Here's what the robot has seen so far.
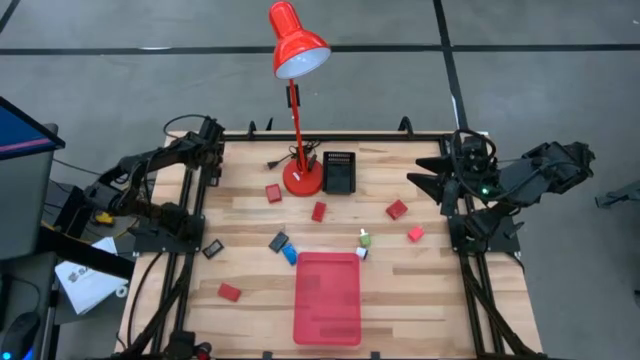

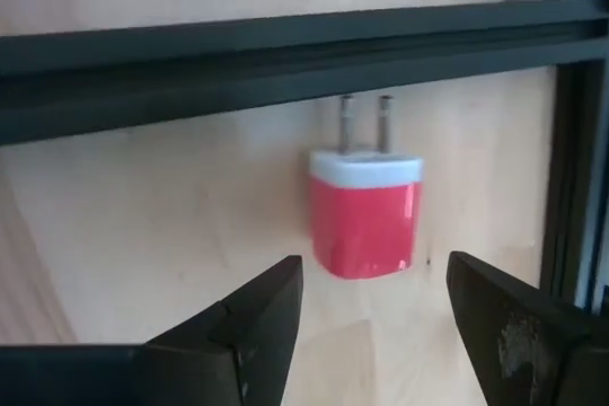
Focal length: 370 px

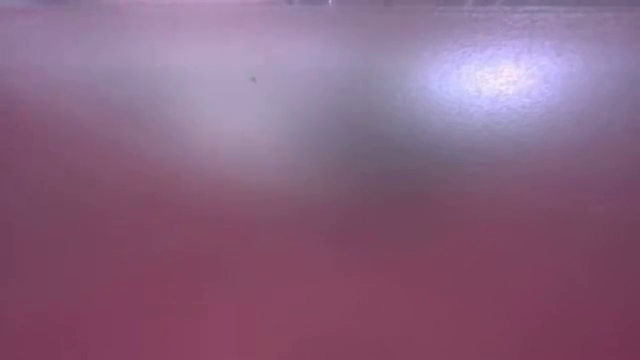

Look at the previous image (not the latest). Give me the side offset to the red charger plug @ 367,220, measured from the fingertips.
0.4 cm left

